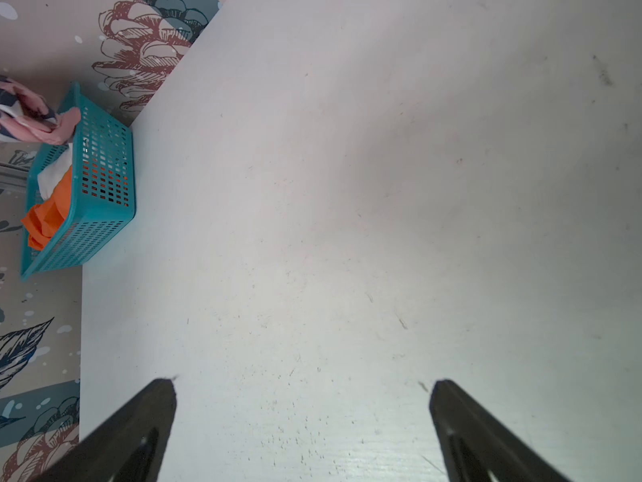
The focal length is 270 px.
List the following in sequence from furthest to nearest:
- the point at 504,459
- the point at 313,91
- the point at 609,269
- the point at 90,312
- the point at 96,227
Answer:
the point at 90,312, the point at 96,227, the point at 313,91, the point at 609,269, the point at 504,459

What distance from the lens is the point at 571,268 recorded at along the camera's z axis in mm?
173

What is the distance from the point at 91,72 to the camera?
1.482ft

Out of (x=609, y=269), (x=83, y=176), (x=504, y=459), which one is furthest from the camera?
(x=83, y=176)

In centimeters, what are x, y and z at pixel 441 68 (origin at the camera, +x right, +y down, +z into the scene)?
(9.6, -12.9, 22.5)

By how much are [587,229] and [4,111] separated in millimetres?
654

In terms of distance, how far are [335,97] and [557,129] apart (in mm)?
178

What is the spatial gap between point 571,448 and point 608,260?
0.100 m

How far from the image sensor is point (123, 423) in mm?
67

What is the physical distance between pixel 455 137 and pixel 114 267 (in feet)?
1.978

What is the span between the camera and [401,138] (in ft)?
0.773

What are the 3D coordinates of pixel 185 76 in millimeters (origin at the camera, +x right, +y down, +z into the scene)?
(-233, -261, 439)

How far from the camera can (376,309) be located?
23.0cm

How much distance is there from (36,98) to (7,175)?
0.355 metres

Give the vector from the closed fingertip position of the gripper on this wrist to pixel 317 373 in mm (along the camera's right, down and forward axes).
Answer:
(3, 64, 156)

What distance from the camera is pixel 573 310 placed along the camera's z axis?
171 mm

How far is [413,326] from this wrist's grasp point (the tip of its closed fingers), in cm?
14.2

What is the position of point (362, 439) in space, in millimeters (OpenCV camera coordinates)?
(33, 150, 224)

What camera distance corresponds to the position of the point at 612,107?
0.567ft

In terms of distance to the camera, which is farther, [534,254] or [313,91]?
[313,91]

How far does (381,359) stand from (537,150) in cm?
17.5

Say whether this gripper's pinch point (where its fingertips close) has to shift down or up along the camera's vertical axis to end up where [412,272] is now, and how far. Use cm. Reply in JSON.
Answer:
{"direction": "up", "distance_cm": 2.7}

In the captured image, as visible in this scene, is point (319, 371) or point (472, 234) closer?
point (472, 234)

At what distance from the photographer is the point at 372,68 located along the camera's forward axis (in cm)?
25.7

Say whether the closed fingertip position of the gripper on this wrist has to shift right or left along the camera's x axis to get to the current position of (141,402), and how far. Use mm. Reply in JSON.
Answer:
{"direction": "left", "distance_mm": 45}

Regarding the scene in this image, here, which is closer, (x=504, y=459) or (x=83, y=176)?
(x=504, y=459)

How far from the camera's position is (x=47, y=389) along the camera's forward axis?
54.1 cm
